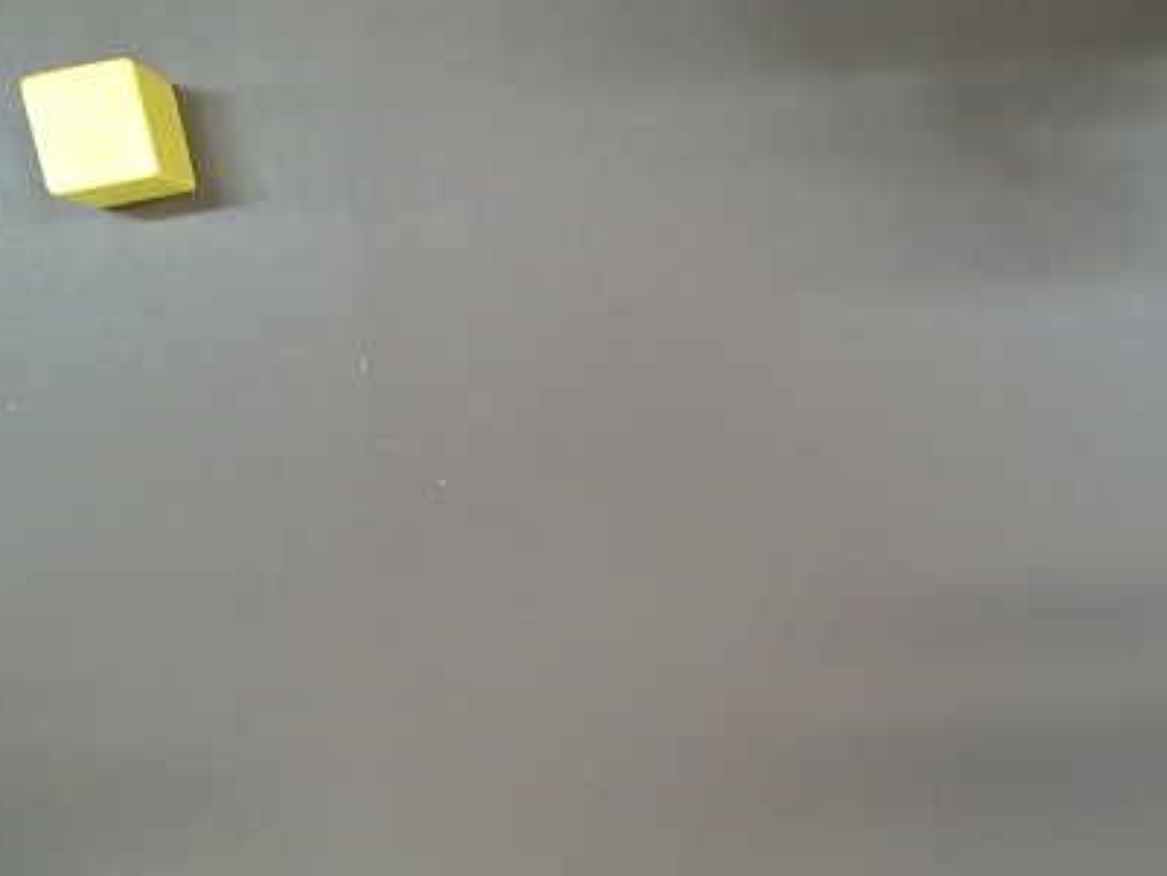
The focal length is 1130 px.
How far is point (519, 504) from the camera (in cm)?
56.0
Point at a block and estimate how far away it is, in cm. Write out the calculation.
Position in the image: (106, 114)
Edge pixels: (36, 149), (178, 118)
Span in the image = sqrt((178 - 36)^2 + (149 - 118)^2) = 145 px
Real span: about 6.1 cm
Depth = focal length * real span / span in the image = 1130 * 6.1 / 145 = 47.5 cm
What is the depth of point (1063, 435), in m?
0.56
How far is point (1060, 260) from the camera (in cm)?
53.9
